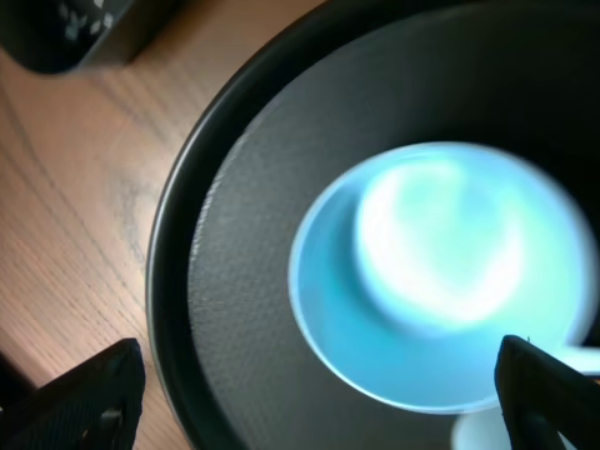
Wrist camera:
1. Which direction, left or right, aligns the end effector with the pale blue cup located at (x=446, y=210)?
Right
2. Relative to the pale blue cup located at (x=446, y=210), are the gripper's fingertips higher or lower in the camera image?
Lower
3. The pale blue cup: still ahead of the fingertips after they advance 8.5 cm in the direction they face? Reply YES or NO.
YES
